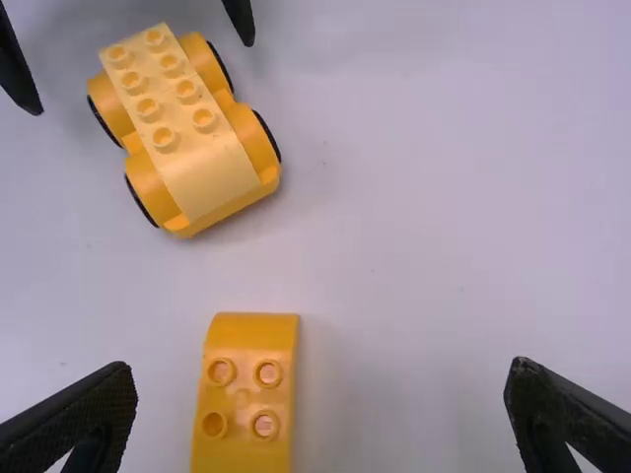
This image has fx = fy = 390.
Operator: In the tool frame, what's the up-or-down component of the offset to the curved brick @ (247,395) from the tool axis?
Robot: Move 27 millimeters down.
Operator: Along the approach vector, what's the offset from the TCP to the car @ (182,133)?
Robot: 77 millimeters ahead.
Operator: In the wrist image, what vertical offset does the car @ (182,133) have from the end effector's pointing axis?
Robot: Around 46 millimeters up, I think.
Operator: left or right of the jaws: the car @ (182,133)
Robot: Looks like left.
Operator: So is the curved brick @ (247,395) left of the fingers, or right of them?
Robot: Left!
